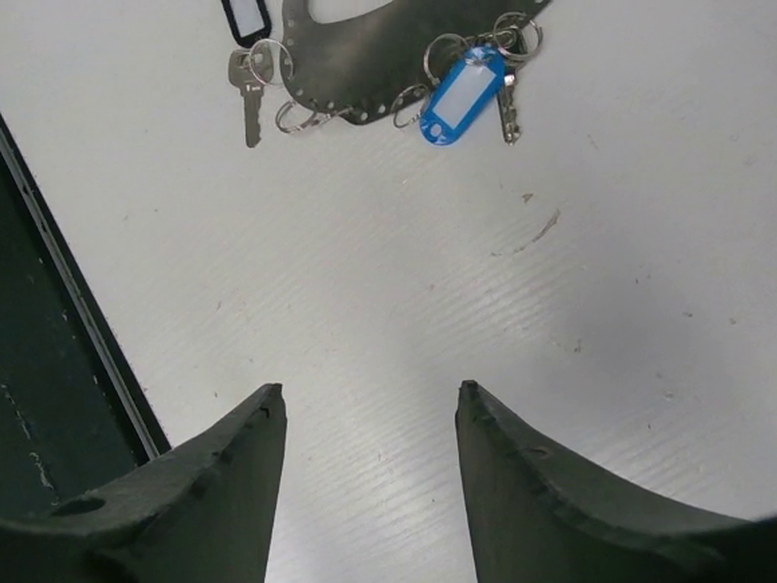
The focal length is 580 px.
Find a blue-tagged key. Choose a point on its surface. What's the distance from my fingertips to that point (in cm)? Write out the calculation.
Where the fingertips would meet: pixel (370, 397), depth ~ 14.9 cm
Blue-tagged key: pixel (475, 79), depth ~ 27.3 cm
Ahead = object depth - fingertip depth = 27.3 - 14.9 = 12.4 cm
Right of the fingertips ~ 4.9 cm
Down from the fingertips ~ -13.5 cm
Straight-line distance = sqrt(ahead**2 + right**2 + down**2) = sqrt(12.4**2 + 4.9**2 + (-13.5)**2) = 19.0 cm
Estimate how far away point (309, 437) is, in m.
0.301
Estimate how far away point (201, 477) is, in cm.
8.6
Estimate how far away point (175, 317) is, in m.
0.326
